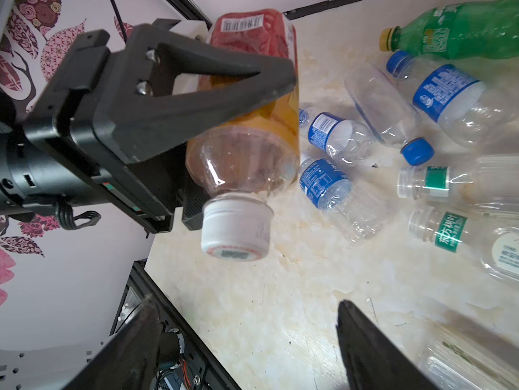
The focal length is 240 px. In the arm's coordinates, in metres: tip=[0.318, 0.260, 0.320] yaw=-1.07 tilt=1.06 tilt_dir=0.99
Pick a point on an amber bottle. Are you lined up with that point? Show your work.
Amber bottle: at (244, 151)
Spot straight below the gripper: (393, 296)
Error right in the picture ≈ 0.010 m, ignoring height (the point only appears left of the landing spot because of the viewpoint)
Error up in the picture ≈ 0.062 m
Picture right, in the arm's axes = (cos(yaw), sin(yaw)) = (cos(-1.07), sin(-1.07)) = (0.480, -0.877)
Picture up, in the arm's axes = (-sin(yaw), cos(yaw)) = (0.877, 0.480)
Move = error right · picture right + error up · picture up = 0.010 · (0.480, -0.877) + 0.062 · (0.877, 0.480) = (0.059, 0.021) m
Target = tip + move = (0.318, 0.260) + (0.059, 0.021) = (0.377, 0.281) m
Length of the move = √(0.059² + 0.021²) = 0.063 m
Lined up (within 0.02 m)? 0.063 ≥ 0.02, so no
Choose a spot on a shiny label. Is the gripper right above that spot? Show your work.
Shiny label: at (255, 37)
Spot straight below the gripper: (393, 296)
Error right in the picture ≈ 0.016 m, ignoring height (the point only appears left of the landing spot because of the viewpoint)
Error up in the picture ≈ 0.128 m
Picture right, in the arm's axes = (cos(yaw), sin(yaw)) = (cos(-1.07), sin(-1.07)) = (0.480, -0.877)
Picture up, in the arm's axes = (-sin(yaw), cos(yaw)) = (0.877, 0.480)
Move = error right · picture right + error up · picture up = 0.016 · (0.480, -0.877) + 0.128 · (0.877, 0.480) = (0.120, 0.047) m
Target = tip + move = (0.318, 0.260) + (0.120, 0.047) = (0.438, 0.307) m
Length of the move = √(0.120² + 0.047²) = 0.129 m
Lined up (within 0.02 m)? 0.129 ≥ 0.02, so no
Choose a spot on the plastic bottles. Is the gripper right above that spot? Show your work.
Plastic bottles: at (449, 102)
Spot straight below the gripper: (393, 296)
Error right in the picture ≈ 0.113 m
Error up in the picture ≈ 0.192 m
Picture right, in the arm's axes = (cos(yaw), sin(yaw)) = (cos(-1.07), sin(-1.07)) = (0.480, -0.877)
Picture up, in the arm's axes = (-sin(yaw), cos(yaw)) = (0.877, 0.480)
Move = error right · picture right + error up · picture up = 0.113 · (0.480, -0.877) + 0.192 · (0.877, 0.480) = (0.223, -0.007) m
Target = tip + move = (0.318, 0.260) + (0.223, -0.007) = (0.541, 0.253) m
Length of the move = √(0.223² + (-0.007)²) = 0.223 m
Lined up (within 0.02 m)? 0.223 ≥ 0.02, so no
